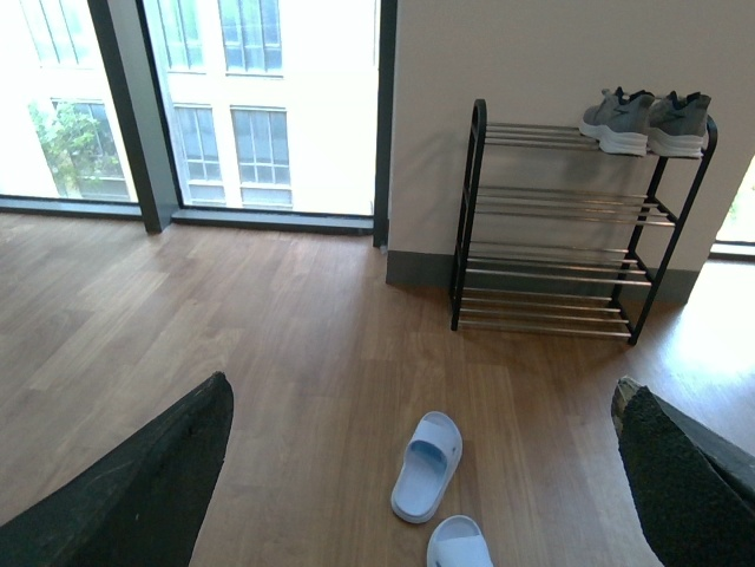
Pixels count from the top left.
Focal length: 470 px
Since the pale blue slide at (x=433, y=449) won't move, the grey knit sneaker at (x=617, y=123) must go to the left in the image to meet it.
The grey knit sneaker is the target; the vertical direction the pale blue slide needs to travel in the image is up.
